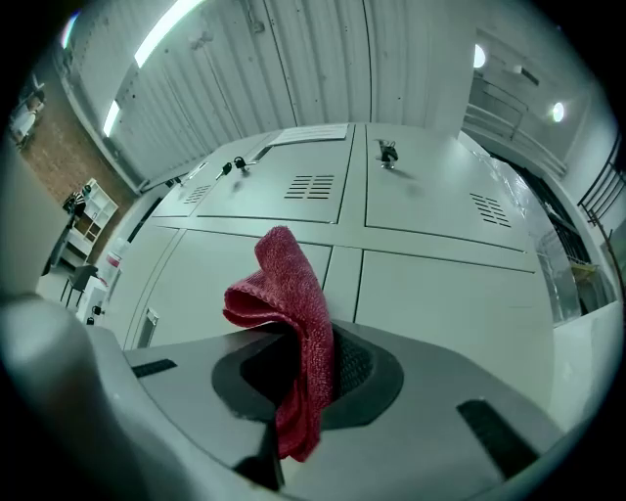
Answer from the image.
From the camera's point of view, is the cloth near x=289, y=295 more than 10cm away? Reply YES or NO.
NO

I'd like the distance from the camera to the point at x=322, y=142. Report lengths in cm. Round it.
31cm

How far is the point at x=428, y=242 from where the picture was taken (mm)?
134mm

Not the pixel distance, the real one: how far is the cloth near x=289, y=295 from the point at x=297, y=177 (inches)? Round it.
8in

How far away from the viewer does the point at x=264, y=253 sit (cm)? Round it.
9cm

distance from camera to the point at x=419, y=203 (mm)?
165mm

